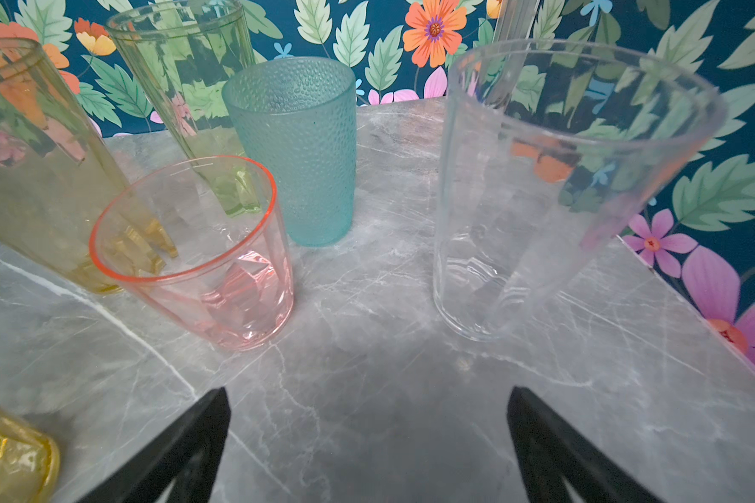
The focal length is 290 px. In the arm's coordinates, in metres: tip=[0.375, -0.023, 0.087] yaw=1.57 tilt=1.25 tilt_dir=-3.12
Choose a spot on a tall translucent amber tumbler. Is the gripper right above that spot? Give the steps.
Tall translucent amber tumbler: pixel (31, 178)
Where the gripper would land: (370, 452)
Error right in the image ≈ -0.172 m
Error up in the image ≈ 0.097 m
Image right, in the arm's axes = (cos(yaw), sin(yaw)) = (cos(1.57), sin(1.57)) = (0.001, 1.000)
Image up, in the arm's axes = (-sin(yaw), cos(yaw)) = (-1.000, 0.001)
Move = error right · image right + error up · image up = -0.172 · (0.001, 1.000) + 0.097 · (-1.000, 0.001) = (-0.097, -0.172) m
Target = tip + move = (0.375, -0.023) + (-0.097, -0.172) = (0.278, -0.195) m
Length of the move = √((-0.097)² + (-0.172)²) = 0.197 m
Lined up (within 0.02 m)? 0.197 ≥ 0.02, so no
